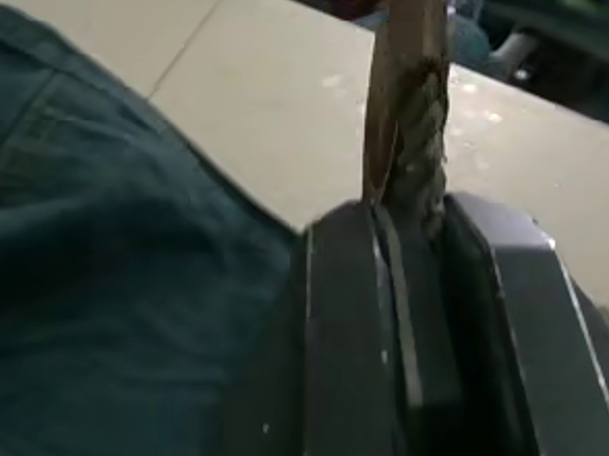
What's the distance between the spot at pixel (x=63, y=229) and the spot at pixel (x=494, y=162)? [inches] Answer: approx. 13.2 in
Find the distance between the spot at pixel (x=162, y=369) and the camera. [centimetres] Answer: approx. 27.2 cm
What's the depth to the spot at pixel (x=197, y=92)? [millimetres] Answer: approx. 490 mm
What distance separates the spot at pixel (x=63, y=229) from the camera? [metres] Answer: approx. 0.273 m
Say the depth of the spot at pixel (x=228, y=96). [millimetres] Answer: approx. 497 mm
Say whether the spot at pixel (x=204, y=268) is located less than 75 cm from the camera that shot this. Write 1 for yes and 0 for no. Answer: 1
